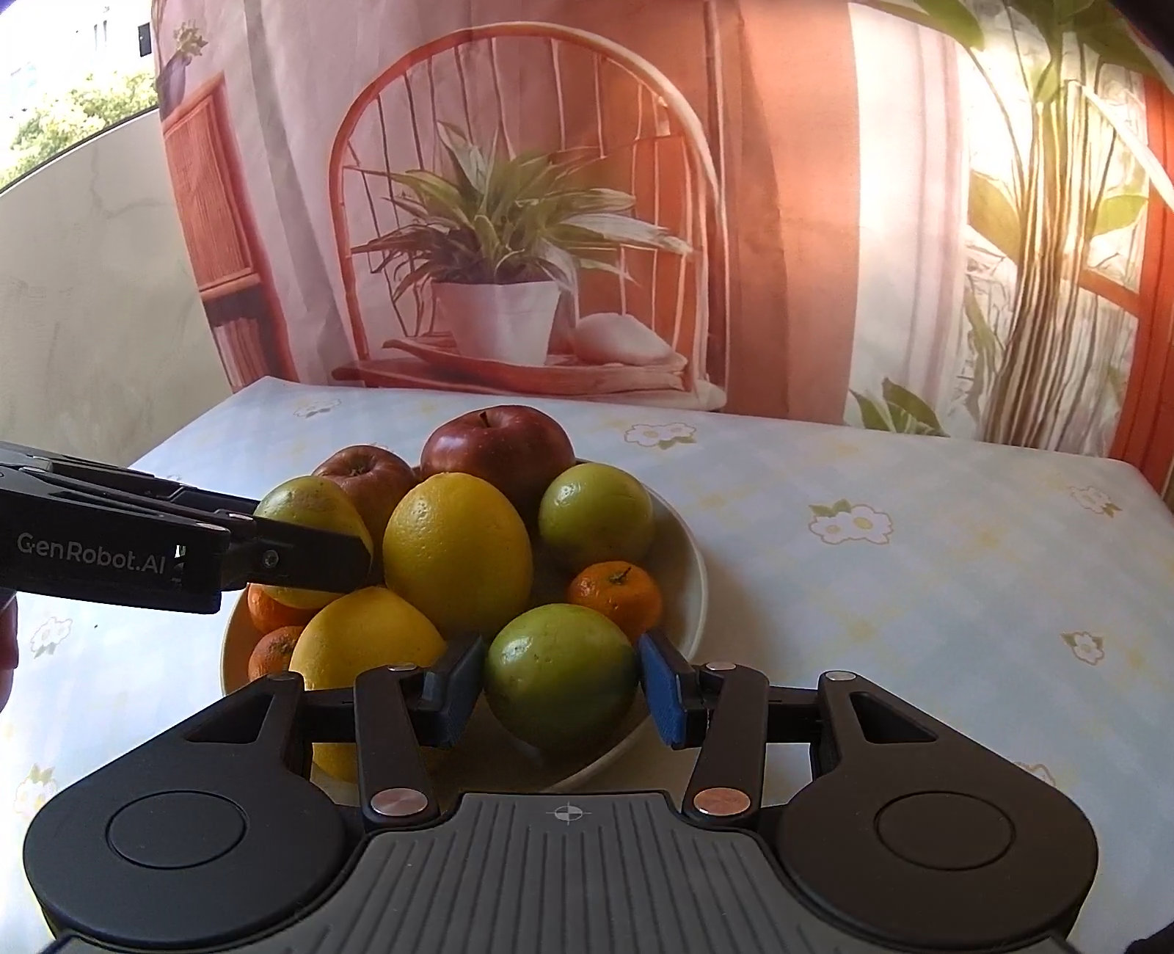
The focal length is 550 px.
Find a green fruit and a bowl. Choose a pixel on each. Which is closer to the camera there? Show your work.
Green fruit: at (560, 671), depth ≈ 12.5 cm
Bowl: at (486, 759), depth ≈ 15.8 cm
Compare the depths: 12.5 < 15.8
Closer to the camera: green fruit
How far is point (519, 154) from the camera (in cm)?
39.1
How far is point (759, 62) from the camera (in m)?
0.279
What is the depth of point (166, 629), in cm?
23.7
